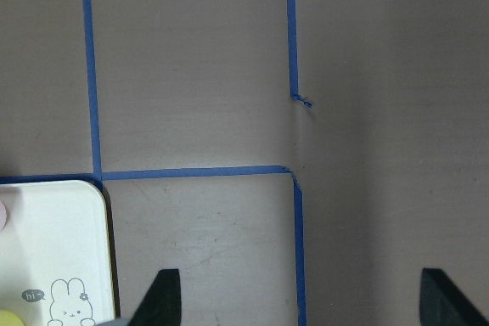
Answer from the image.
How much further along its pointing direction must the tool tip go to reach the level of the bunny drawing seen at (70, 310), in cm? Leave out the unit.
30.2

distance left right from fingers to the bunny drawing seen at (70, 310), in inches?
10.4 left

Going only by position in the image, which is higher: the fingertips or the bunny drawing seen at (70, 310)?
the fingertips

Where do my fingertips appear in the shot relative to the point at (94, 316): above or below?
above

